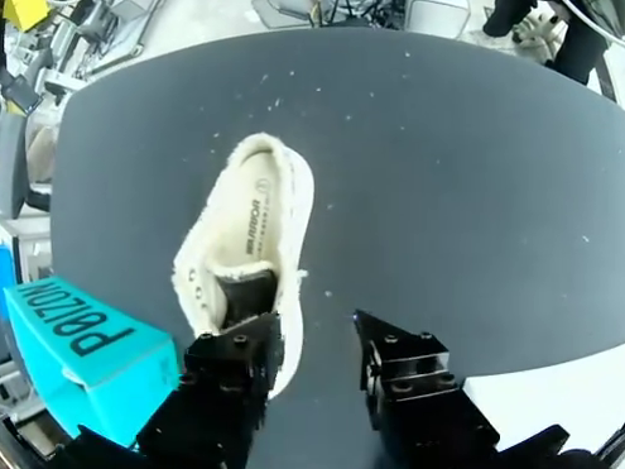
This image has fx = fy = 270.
<question>How far off is the spot at column 450, row 27 from whoever took this picture? No need to be exact.</question>
<answer>26 inches.</answer>
<question>So which is further, the spot at column 140, row 195 or the spot at column 258, row 191?</question>
<answer>The spot at column 140, row 195.</answer>
<question>What's the distance from my viewpoint to the spot at column 261, row 5? No need to be exact.</question>
<answer>27 inches.</answer>
<question>Need to know if the spot at column 352, row 445 is further from the camera than the spot at column 100, row 235.</question>
<answer>No.</answer>
<question>The spot at column 163, row 359 is how far from the camera? No need to be exact.</question>
<answer>11 inches.</answer>
